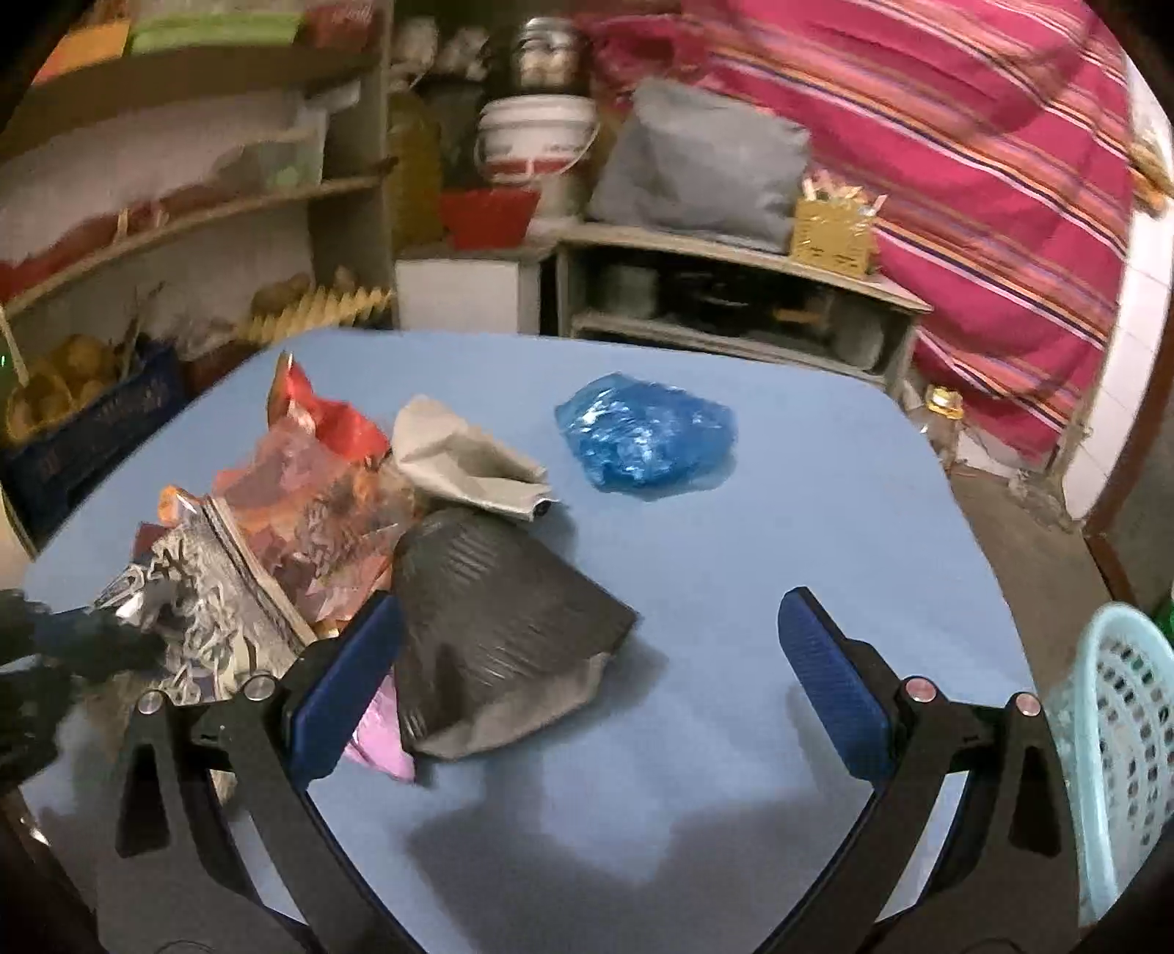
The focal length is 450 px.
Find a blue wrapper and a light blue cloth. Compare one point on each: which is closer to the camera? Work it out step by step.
Blue wrapper: at (633, 432), depth ≈ 25.5 cm
Light blue cloth: at (674, 816), depth ≈ 12.1 cm
Comparison: 12.1 < 25.5
Answer: light blue cloth
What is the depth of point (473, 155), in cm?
97.0
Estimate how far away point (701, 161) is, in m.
0.74
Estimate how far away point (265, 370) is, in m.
0.41
